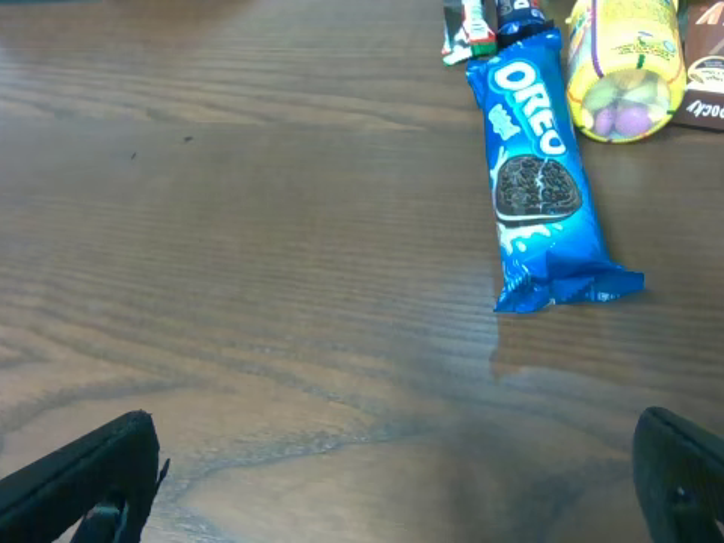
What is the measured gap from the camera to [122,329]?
25.3 centimetres

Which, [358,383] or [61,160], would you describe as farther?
[61,160]

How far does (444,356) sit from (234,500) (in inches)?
4.05

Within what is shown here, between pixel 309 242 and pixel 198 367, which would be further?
pixel 309 242

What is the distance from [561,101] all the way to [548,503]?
183mm

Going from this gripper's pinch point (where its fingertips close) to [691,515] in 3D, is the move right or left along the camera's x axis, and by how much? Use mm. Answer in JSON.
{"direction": "right", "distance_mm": 47}

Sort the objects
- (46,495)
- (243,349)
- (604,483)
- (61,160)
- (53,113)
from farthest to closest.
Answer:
(53,113) → (61,160) → (243,349) → (604,483) → (46,495)

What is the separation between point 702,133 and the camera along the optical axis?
0.26m

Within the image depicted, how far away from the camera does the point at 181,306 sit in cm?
25.4

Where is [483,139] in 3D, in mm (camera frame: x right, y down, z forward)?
(72, -78, 285)

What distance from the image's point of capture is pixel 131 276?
271mm

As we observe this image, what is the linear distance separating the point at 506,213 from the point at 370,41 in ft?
0.72

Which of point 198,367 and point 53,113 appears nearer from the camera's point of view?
point 198,367

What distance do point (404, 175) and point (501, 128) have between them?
62mm

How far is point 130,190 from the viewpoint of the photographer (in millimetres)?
312

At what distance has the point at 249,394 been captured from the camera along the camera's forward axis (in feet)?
0.72

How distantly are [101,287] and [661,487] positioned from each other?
27.1 cm

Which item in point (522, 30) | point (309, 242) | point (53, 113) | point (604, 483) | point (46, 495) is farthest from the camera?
point (53, 113)

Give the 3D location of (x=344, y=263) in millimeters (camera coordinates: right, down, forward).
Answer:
(-8, -4, 251)

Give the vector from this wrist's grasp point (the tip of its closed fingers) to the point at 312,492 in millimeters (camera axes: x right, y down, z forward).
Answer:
(-24, 52, 97)

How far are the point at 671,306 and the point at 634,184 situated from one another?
7.3 cm

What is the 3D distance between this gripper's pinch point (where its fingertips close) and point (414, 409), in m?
0.11

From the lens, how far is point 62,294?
273 mm

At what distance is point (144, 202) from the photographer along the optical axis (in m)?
0.30

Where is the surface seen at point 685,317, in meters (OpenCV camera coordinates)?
(0.140, 0.020, 0.204)

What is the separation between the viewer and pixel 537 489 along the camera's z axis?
17.8 cm

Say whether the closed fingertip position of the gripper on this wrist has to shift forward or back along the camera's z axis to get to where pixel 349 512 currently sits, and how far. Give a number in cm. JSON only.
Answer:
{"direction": "forward", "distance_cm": 9.1}
